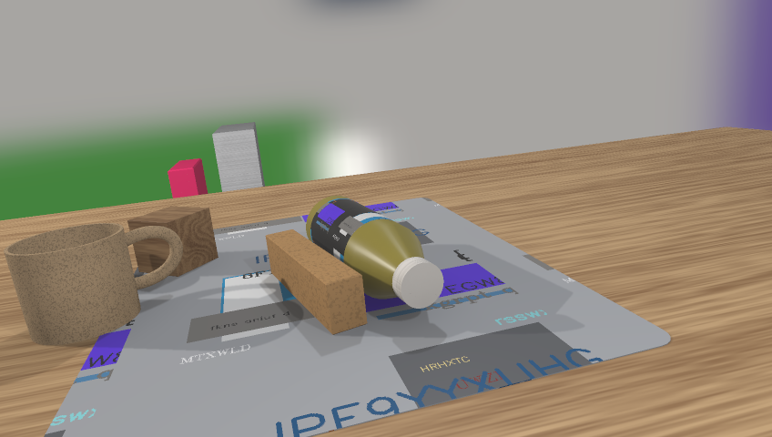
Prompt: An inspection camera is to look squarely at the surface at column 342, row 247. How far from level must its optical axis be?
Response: Approximately 22°

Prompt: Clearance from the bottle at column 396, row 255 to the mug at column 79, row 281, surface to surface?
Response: Approximately 104mm

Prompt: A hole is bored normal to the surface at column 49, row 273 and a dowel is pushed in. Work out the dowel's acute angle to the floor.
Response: Approximately 0°

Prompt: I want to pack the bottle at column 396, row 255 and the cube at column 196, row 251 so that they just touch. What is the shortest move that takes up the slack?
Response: Approximately 99mm

